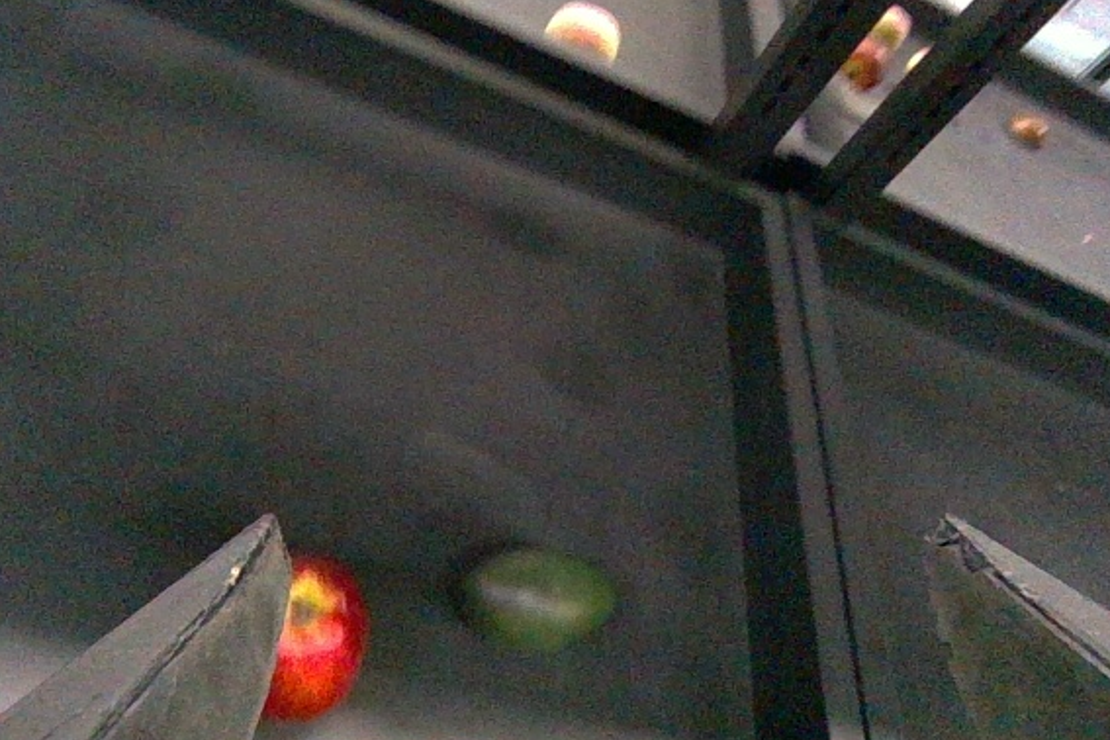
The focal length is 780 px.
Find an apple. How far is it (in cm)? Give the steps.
Location: (312, 639)
Endpoints: (306, 721), (337, 561)
Apparent size = sqrt((337 - 306)**2 + (721 - 561)**2) = 163 px
Actual size ~ 7.3 cm
Depth = focal length * actual size / apparent size = 780 * 7.3 / 163 = 34.9 cm
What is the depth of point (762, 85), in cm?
68.3
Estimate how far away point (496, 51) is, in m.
0.720
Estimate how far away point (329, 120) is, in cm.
64.5
